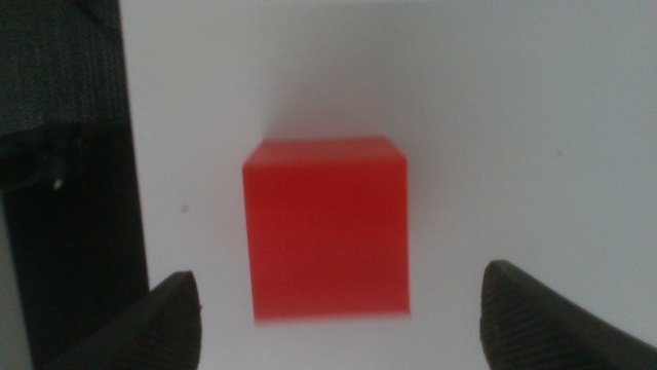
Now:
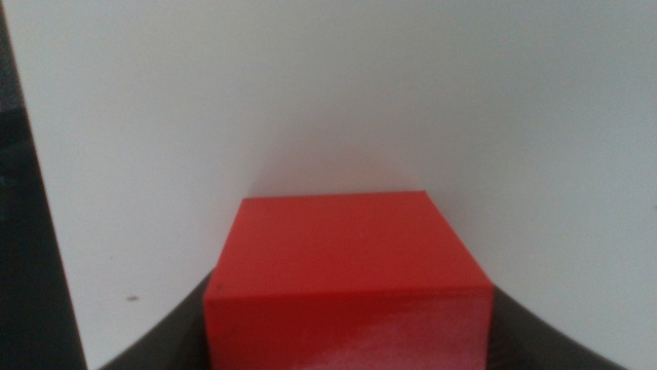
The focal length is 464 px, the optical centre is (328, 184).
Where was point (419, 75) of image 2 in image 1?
[389, 58]
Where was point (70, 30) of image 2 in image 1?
[159, 22]
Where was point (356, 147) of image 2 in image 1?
[346, 107]
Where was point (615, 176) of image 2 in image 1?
[529, 132]
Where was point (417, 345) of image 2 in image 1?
[372, 205]
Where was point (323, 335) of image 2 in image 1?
[315, 196]
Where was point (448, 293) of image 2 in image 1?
[390, 172]
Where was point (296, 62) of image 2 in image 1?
[306, 47]
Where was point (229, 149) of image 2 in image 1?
[259, 105]
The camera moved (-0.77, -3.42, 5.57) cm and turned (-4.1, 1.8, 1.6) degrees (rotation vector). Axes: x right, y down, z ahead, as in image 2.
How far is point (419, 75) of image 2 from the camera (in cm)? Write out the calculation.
Same point in image 1: (389, 58)
Lens distortion: small
Corrected for the turn = (389, 58) rotated by (4.1, -1.8, -1.6) degrees = (371, 21)
Shift in y = 21 - 75 = -54 px
Pixels from centre = 21 - 184 = -163 px
Depth = (focal length × move down - pixels from centre × move ahead) / shift = (464 × (-3.42) - (-163) × 5.57) / (-54) = (-1586.88 - (-907.91)) / (-54) = -678.97 / (-54) = 12.6 cm
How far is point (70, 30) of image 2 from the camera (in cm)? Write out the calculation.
Same point in image 1: (159, 22)
Lens distortion: small
Corrected for the turn = (159, 22) rotated by (4.1, -1.8, -1.6) degrees = (132, -13)
Shift in x = 132 - 70 = 62 px
Pixels from centre = 132 - 328 = -196 px
Depth = (focal length × move right - pixels from centre × move ahead) / shift = (464 × (-0.77) - (-196) × 5.57) / 62 = (-357.28 - (-1091.72)) / 62 = 734.44 / 62 = 11.8 cm
